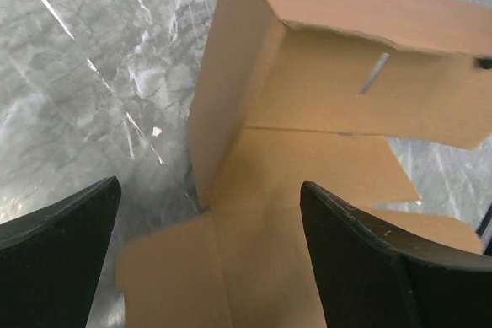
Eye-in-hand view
Query: Is the box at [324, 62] located on the left relative to the gripper in this image?
A) No B) Yes
Result: A)
